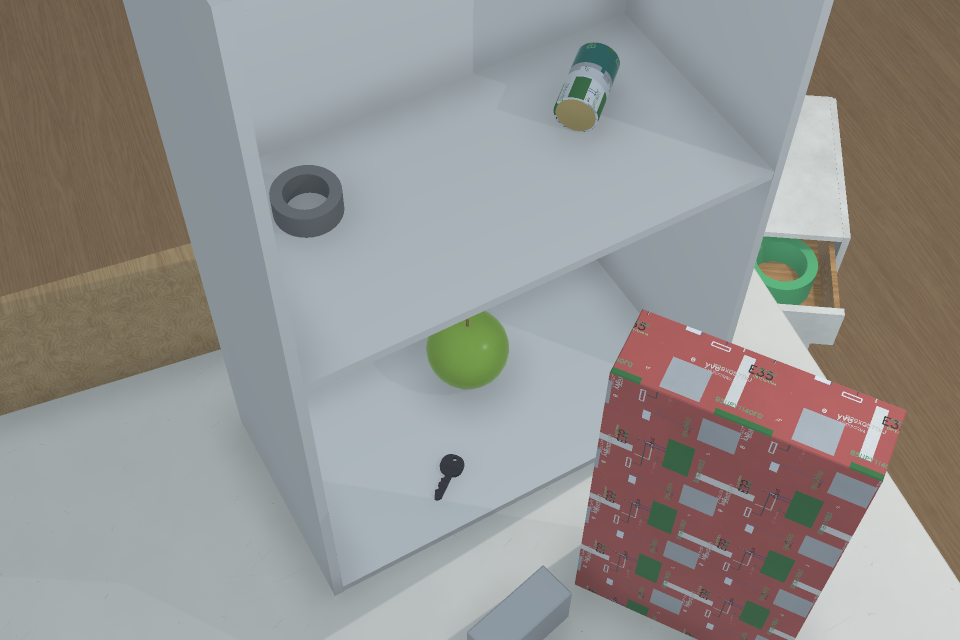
Could you work out the distance between pixel x=684, y=310 and the key at pixel x=448, y=473? Use centimetres. Answer in a sentence.
I'd say 25.1cm.

The key at pixel x=448, y=473 is how far from the camera? Use centimetres. Tell me briefly.
108.5cm, roughly.

Please tell me whether the box at pixel x=726, y=484 or pixel x=684, y=310 is farther from the camera. Answer in a sentence.
I think pixel x=684, y=310.

